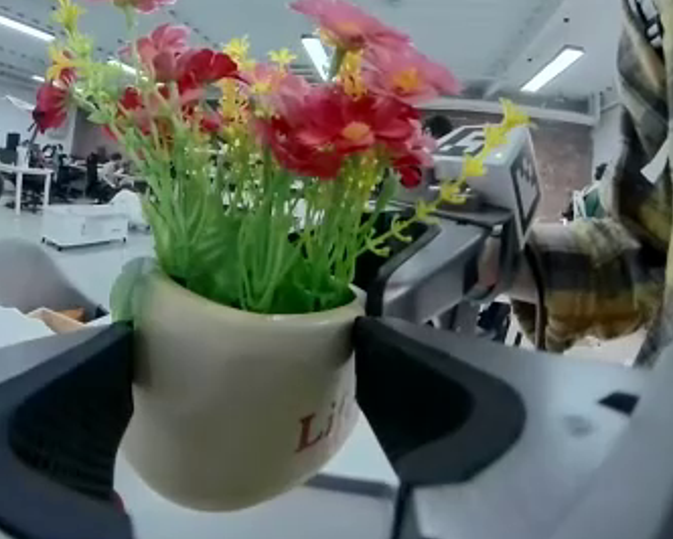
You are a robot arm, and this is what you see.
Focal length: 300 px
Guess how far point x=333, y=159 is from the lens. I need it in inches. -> approx. 3.0 inches
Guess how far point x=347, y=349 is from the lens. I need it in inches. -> approx. 3.8 inches
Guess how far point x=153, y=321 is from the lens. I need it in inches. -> approx. 3.0 inches
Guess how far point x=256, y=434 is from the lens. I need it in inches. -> approx. 3.4 inches
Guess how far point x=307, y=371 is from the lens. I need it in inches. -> approx. 3.4 inches
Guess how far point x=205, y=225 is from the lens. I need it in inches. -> approx. 3.4 inches
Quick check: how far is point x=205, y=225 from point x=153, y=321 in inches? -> approx. 1.3 inches
